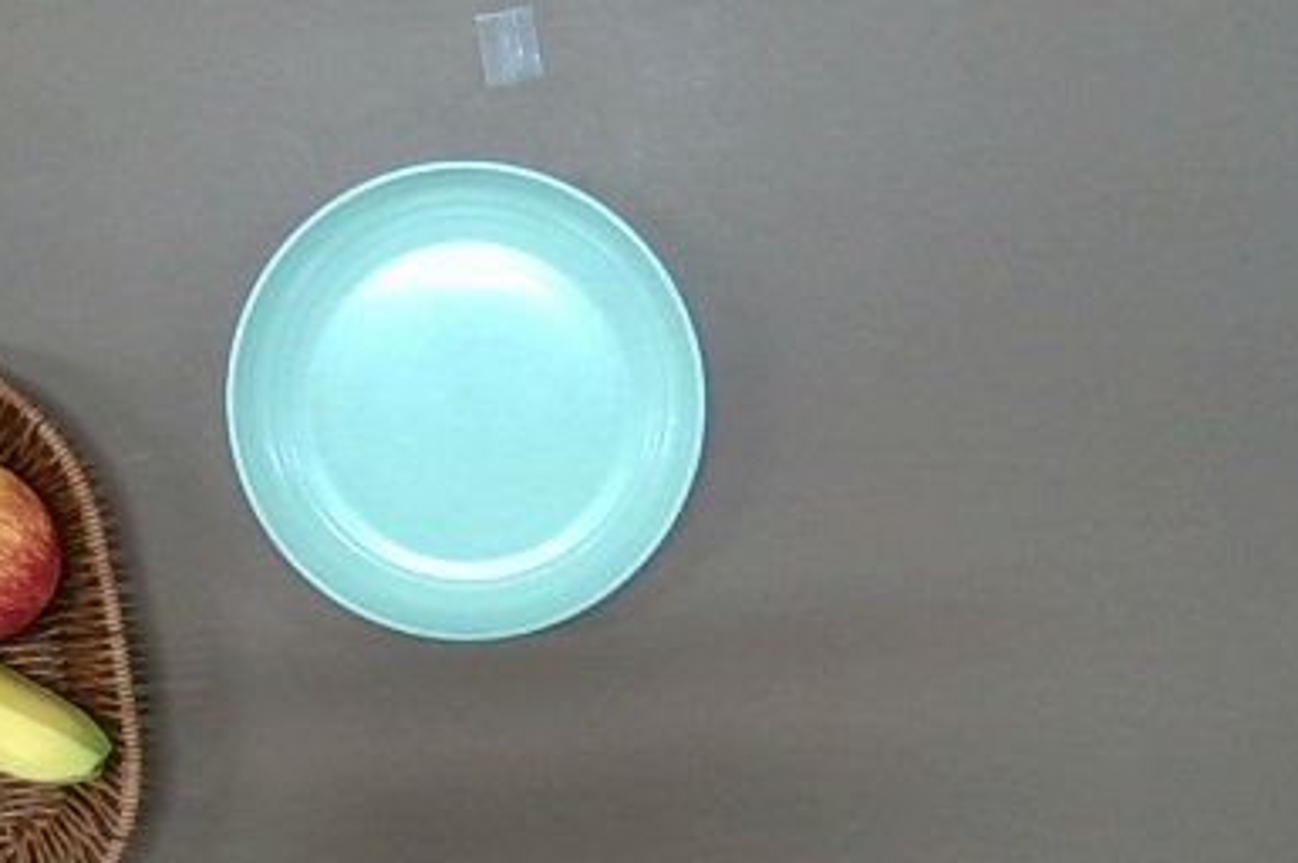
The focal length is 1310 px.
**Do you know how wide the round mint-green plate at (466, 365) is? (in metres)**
To fit around the round mint-green plate at (466, 365), the fingers should spread 0.198 metres.

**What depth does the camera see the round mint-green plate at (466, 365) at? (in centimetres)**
The round mint-green plate at (466, 365) has a depth from the camera of 55.9 centimetres.

